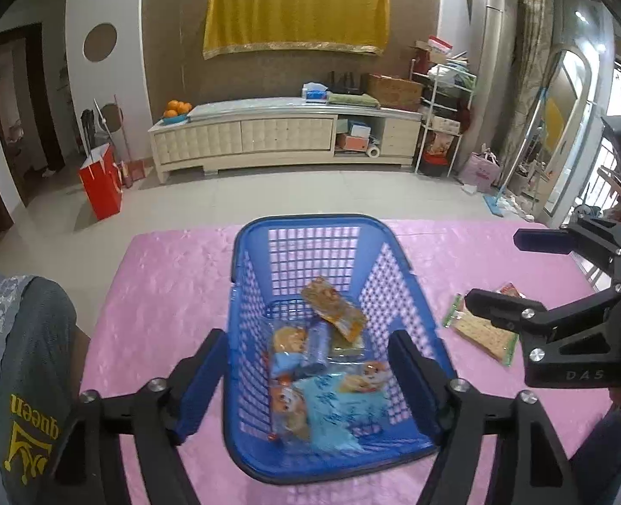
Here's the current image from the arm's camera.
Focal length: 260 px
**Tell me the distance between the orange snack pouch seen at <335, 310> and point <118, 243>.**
Straight-line distance, the orange snack pouch seen at <335, 310> to point <118, 243>: 126.2 centimetres.

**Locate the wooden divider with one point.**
The camera can't see the wooden divider from here.

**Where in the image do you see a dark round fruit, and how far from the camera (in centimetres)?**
I don't see the dark round fruit anywhere in the frame.

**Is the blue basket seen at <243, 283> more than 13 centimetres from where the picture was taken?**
yes

